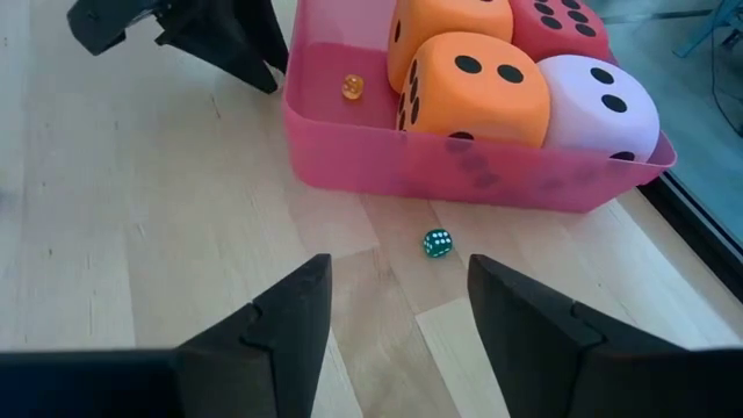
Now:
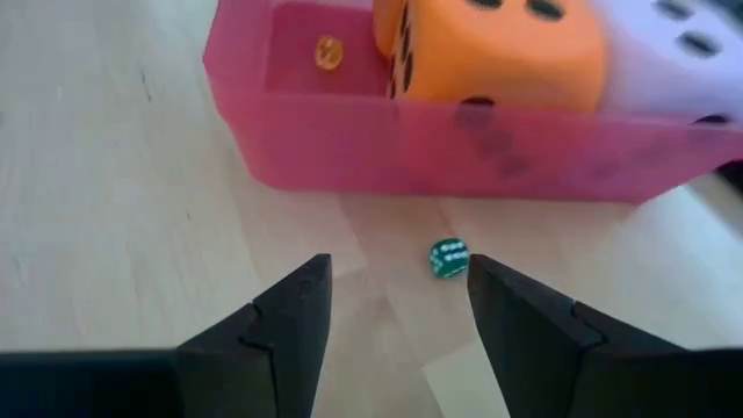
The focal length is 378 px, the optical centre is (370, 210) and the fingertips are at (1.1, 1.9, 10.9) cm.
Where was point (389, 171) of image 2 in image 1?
[397, 178]
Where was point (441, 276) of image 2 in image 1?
[431, 255]
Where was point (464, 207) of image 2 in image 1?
[450, 207]
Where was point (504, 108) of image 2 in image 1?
[479, 141]
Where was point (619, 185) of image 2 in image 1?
[561, 199]
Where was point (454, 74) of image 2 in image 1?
[447, 117]
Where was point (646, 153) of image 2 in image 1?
[579, 176]
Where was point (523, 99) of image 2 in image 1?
[493, 135]
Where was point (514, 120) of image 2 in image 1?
[487, 150]
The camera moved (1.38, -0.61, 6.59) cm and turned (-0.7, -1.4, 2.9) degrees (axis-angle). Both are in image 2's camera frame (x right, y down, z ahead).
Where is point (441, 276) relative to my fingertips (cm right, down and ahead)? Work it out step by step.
In image 1: (431, 255)
Lens distortion: small
With the camera's turn undone = (431, 255) rotated by (0.7, 1.4, -2.9) degrees = (443, 247)
Parallax in y = 247 − 276 = -29 px
Pixels from centre = 247 − 210 = 37 px
Depth = (focal length × move down − pixels from centre × move ahead) ÷ parallax = (378 × (-0.61) − 37 × 6.59) ÷ (-29) = (-230.58 − 243.83) ÷ (-29) = -474.41 ÷ (-29) = 16.4 cm
Right of the camera = (x − centre x) × depth ÷ focal length = (441 − 370) × 16.4 ÷ 378 = 3.1 cm
Down from the camera = (y − centre y) × depth ÷ focal length = (276 − 210) × 16.4 ÷ 378 = 2.9 cm
From the fingertips = (right, down, depth) − fingertips = (3.1, 2.9, 16.4) − (1.1, 1.9, 10.9) = (2.0, 1.0, 5.5) cm
If I closed now, would that point be between the fingertips? no
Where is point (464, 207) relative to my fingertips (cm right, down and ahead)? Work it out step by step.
In image 1: (450, 207)
Lens distortion: small
With the camera's turn undone = (450, 207) rotated by (0.7, 1.4, -2.9) degrees = (459, 198)
Parallax in y = 198 − 207 = -9 px, too small to triangulate
Depth by eye ≈ 19.6 cm
Right of the camera = (x − centre x) × depth ÷ focal length = (464 − 370) × 19.6 ÷ 378 = 4.9 cm
Down from the camera = (y − centre y) × depth ÷ focal length = (207 − 210) × 19.6 ÷ 378 = -0.2 cm
From the fingertips = (right, down, depth) − fingertips = (4.9, -0.2, 19.6) − (1.1, 1.9, 10.9) = (3.8, -2.1, 8.7) cm
If I closed now, would that point be between the fingertips? no
